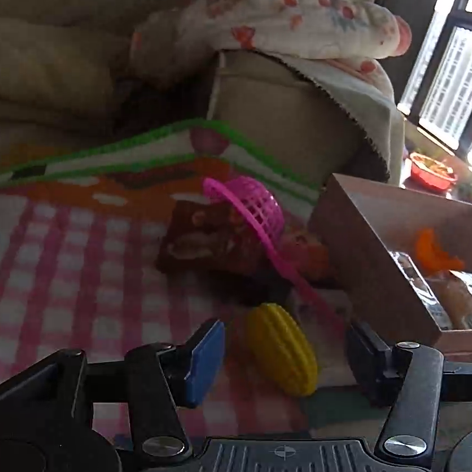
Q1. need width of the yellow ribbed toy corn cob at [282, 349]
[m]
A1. About 0.034 m.

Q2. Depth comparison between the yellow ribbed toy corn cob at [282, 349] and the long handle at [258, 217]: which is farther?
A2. The long handle.

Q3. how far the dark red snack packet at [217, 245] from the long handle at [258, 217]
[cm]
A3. About 3.5 cm.

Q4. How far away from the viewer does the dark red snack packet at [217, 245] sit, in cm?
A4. About 28.9 cm.

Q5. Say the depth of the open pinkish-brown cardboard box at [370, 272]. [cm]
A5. About 28.6 cm.

